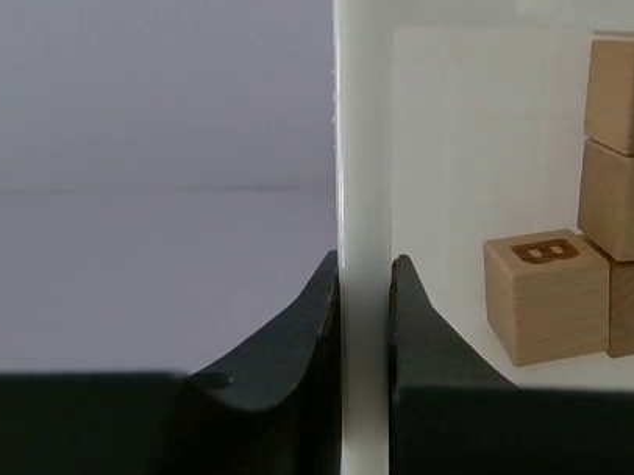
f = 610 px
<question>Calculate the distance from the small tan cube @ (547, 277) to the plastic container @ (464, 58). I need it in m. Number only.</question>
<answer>0.073</answer>
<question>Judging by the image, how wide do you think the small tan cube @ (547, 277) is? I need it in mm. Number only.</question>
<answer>39</answer>
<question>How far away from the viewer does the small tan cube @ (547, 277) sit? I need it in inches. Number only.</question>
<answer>7.2</answer>
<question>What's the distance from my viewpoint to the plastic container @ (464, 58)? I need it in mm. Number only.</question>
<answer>195</answer>
